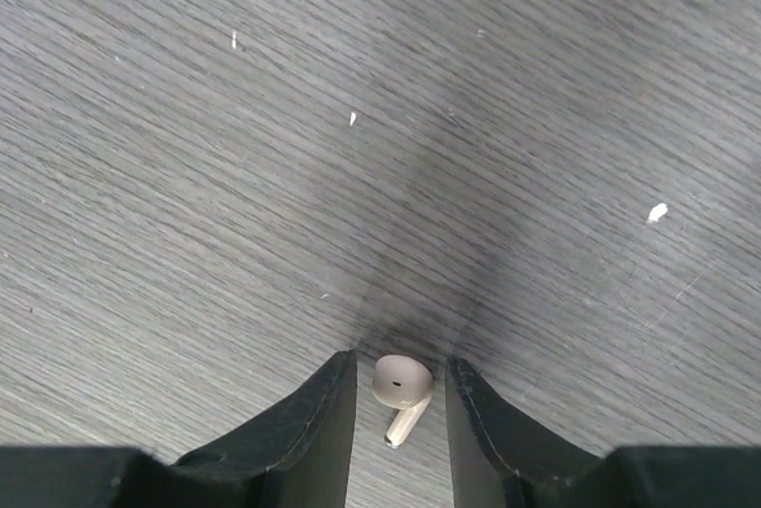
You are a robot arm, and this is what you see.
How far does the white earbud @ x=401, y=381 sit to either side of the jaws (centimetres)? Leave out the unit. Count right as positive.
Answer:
+0.1
